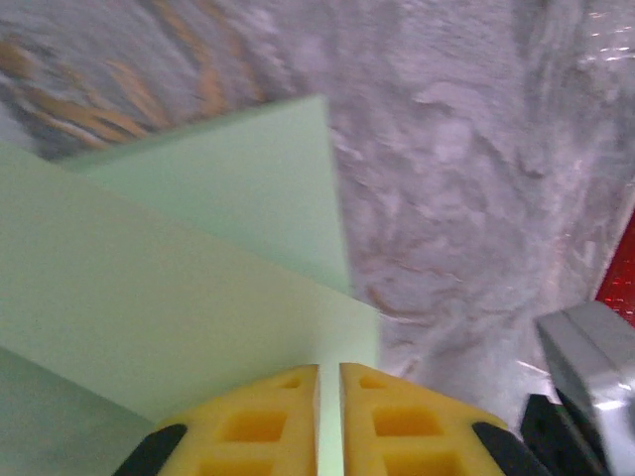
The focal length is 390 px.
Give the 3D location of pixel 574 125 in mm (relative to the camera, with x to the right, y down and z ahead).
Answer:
(142, -64, 217)

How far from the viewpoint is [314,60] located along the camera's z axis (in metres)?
0.091

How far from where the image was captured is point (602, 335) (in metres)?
0.122

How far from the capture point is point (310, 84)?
0.092 meters

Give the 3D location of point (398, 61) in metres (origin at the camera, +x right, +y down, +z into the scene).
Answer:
(0.022, -0.050, 0.110)

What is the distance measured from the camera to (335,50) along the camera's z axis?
9.5 cm

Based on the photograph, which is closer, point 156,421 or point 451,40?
point 156,421

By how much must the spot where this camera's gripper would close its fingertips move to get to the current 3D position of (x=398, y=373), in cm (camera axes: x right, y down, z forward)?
(2.8, 1.7, 5.7)

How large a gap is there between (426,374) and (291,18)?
0.470 feet

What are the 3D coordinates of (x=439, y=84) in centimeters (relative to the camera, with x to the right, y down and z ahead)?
(3.8, -5.0, 12.5)

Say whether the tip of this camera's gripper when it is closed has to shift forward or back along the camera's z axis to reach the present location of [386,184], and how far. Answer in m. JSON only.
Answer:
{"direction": "forward", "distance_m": 0.026}

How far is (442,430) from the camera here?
0.062m

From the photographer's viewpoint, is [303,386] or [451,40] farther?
[451,40]

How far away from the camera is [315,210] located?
95 millimetres

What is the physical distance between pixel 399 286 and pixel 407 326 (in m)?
0.020

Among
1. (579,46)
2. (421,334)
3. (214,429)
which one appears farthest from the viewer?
(579,46)

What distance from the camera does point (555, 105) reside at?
0.192 meters

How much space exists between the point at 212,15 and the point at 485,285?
163mm

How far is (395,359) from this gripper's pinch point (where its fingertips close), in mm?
60

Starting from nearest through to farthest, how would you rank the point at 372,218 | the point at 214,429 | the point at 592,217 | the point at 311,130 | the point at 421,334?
the point at 214,429
the point at 311,130
the point at 372,218
the point at 421,334
the point at 592,217

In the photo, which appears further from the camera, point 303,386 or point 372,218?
point 372,218

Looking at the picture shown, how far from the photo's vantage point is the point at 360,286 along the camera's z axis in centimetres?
12.2

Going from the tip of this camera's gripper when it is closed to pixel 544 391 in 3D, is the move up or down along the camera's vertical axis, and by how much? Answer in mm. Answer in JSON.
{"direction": "down", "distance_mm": 87}

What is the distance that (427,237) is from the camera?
141 millimetres

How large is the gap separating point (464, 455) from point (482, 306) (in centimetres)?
14.6

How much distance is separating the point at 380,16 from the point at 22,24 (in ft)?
0.261

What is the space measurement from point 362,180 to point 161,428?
0.256 feet
